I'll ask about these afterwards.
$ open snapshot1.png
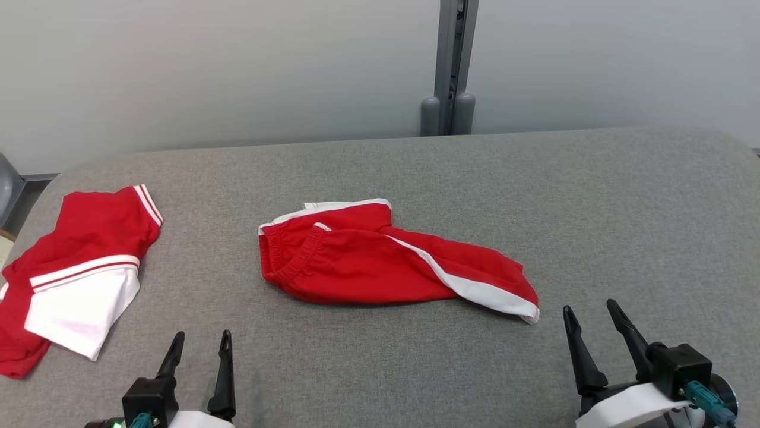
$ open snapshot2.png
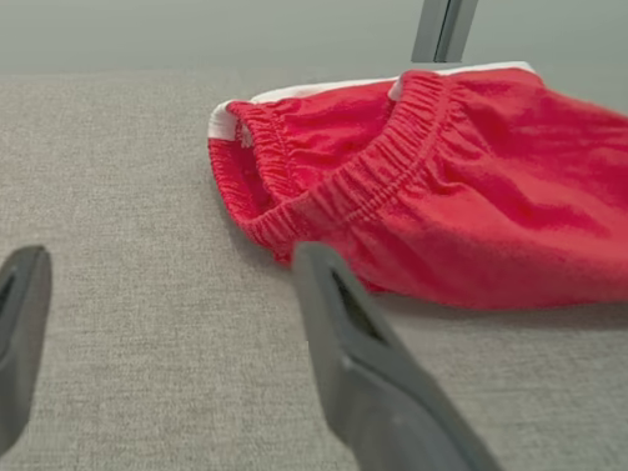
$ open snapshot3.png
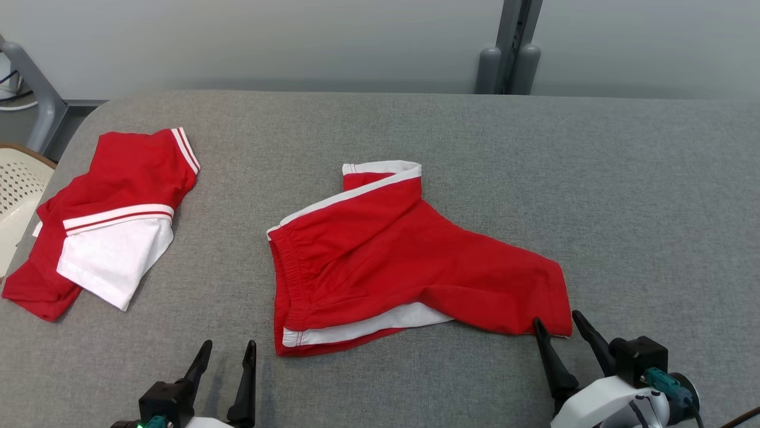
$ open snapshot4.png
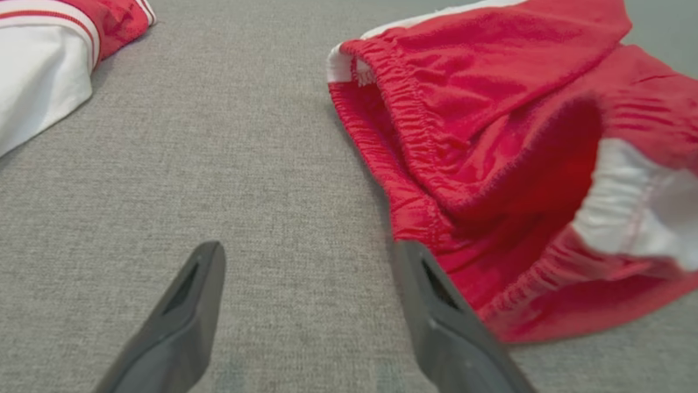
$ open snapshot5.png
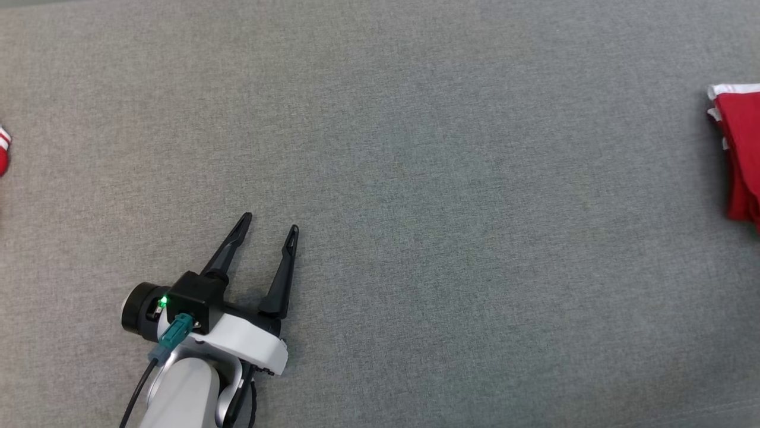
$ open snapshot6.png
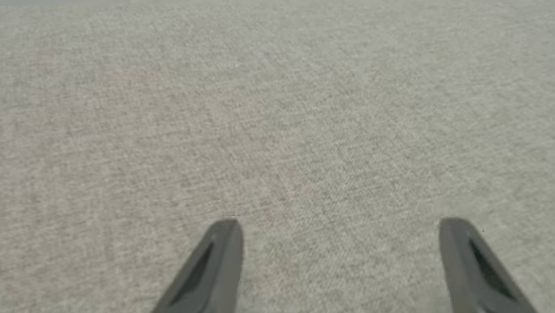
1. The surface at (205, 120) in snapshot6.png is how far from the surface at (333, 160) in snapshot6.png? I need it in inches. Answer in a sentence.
It comes to 1.8 inches.
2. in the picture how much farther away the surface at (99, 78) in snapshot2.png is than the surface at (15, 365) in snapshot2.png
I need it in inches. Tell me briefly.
Looks like 12.6 inches.
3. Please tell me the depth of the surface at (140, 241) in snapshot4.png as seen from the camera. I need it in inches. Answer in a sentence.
It's roughly 6.1 inches from the lens.
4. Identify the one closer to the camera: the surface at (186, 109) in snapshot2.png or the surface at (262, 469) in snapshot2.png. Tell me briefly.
Going with the surface at (262, 469) in snapshot2.png.
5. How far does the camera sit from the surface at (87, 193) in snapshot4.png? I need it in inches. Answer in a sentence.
I'd estimate 6.7 inches.
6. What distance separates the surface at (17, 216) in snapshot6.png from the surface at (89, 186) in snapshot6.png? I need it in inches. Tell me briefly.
Straight line: 0.7 inches.
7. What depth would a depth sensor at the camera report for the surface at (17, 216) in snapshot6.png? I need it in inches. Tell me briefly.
Roughly 5.3 inches from the viewpoint.
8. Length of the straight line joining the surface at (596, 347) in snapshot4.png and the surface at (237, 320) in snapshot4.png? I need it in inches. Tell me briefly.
4.8 inches or so.
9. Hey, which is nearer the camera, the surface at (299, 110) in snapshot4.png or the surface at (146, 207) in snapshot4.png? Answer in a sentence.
That's the surface at (146, 207) in snapshot4.png.
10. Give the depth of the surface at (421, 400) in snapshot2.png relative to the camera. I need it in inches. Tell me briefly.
About 3.0 inches.
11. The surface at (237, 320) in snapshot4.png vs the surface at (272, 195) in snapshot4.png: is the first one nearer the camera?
yes
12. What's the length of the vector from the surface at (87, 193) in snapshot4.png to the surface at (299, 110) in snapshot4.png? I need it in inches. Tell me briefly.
Straight line: 4.2 inches.
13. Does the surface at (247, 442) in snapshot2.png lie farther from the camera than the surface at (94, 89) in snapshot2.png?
no
